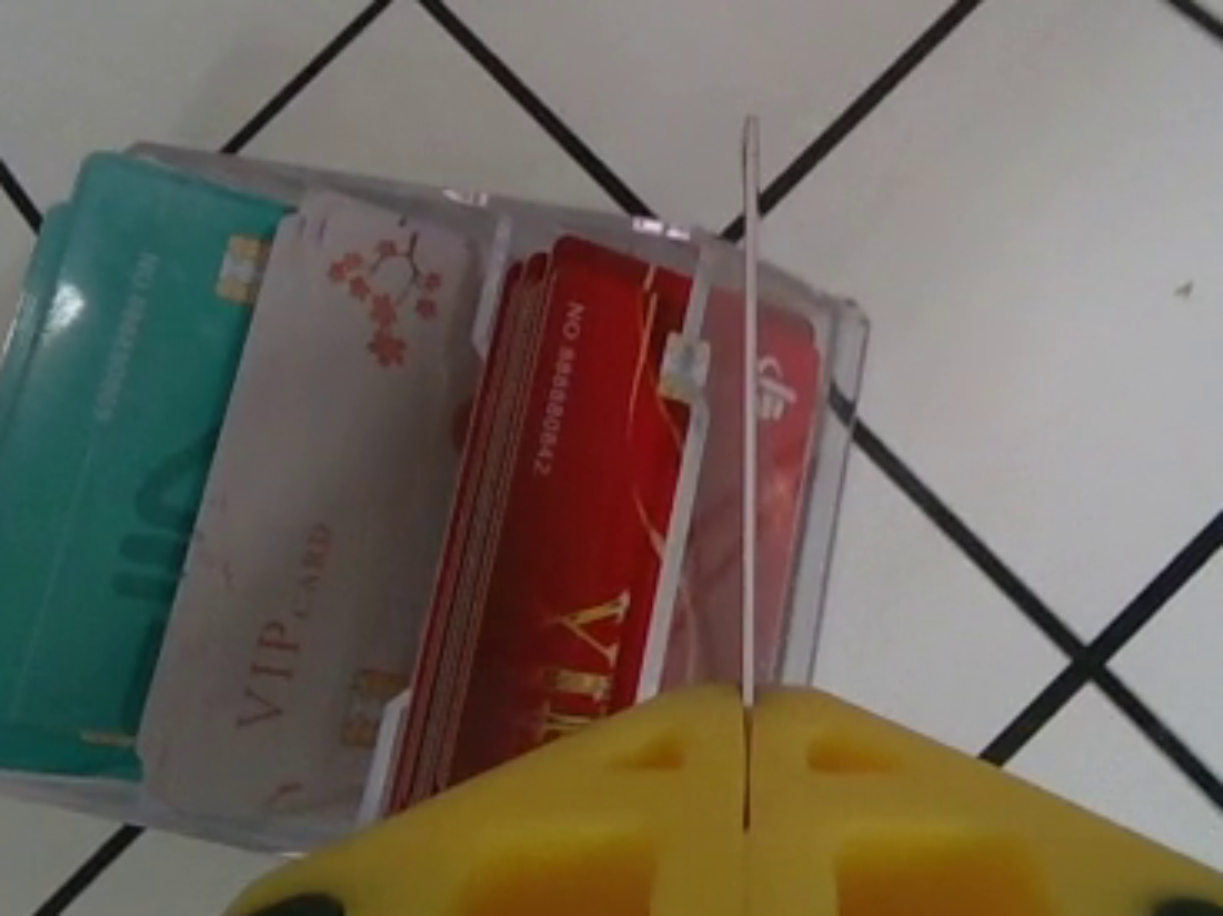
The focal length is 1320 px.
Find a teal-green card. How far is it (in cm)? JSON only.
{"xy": [28, 664], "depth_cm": 19.4}
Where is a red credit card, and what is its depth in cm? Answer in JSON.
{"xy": [598, 458], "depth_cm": 20.4}
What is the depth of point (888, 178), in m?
0.250
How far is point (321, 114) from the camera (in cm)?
28.8
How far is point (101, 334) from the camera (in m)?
0.207
